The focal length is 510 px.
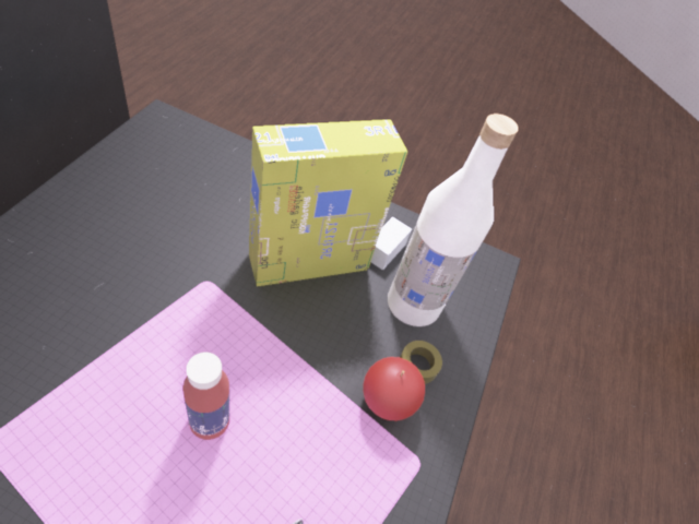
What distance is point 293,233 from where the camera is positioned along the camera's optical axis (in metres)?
0.610

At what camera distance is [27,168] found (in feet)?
2.571

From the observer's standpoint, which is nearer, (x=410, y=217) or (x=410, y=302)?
(x=410, y=302)

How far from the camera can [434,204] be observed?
54.5 cm

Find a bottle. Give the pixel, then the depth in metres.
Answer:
[206, 396], 0.469 metres

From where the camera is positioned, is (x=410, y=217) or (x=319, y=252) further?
(x=410, y=217)

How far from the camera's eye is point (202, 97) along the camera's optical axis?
2165mm

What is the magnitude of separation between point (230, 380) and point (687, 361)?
1.743 m

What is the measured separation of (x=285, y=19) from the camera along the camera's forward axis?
2688 mm

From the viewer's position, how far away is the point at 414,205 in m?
1.983

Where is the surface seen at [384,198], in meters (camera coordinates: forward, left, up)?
(0.610, -0.042, 0.076)

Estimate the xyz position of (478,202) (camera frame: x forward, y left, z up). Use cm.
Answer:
(52.1, -13.2, 6.1)

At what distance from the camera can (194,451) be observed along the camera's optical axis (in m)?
0.535

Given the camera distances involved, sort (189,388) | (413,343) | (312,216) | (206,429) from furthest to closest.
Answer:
(413,343), (312,216), (206,429), (189,388)

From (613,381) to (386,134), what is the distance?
4.726 feet

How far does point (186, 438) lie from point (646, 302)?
184.1cm

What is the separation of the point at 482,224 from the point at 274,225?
0.761 ft

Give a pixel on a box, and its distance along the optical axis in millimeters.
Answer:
(320, 197), 574 millimeters

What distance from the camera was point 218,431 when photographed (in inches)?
21.13
